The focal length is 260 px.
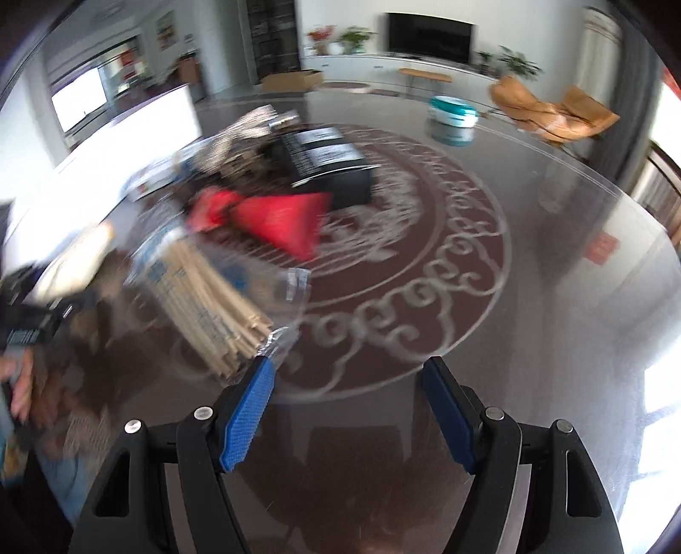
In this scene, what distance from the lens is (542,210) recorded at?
0.190 metres

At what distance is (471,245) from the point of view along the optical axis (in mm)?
164

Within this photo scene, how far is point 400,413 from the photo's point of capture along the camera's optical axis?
0.355 ft

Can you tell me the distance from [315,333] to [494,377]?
97mm

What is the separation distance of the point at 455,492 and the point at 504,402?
2.00 inches

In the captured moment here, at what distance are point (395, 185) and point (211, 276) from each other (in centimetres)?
15.8

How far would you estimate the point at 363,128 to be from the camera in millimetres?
280

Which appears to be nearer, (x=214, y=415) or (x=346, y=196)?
(x=214, y=415)

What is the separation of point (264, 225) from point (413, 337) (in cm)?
10.5

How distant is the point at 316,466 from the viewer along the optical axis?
3.77 inches

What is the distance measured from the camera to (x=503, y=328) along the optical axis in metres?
0.128

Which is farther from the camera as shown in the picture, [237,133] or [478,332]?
[237,133]

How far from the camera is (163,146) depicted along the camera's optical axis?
0.281 metres

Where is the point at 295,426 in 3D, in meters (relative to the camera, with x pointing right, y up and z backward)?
(-0.022, -0.062, -0.107)

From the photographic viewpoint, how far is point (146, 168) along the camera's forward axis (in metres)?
0.230

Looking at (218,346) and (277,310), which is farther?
(277,310)

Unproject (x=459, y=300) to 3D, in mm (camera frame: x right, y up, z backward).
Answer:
(67, -6, -140)
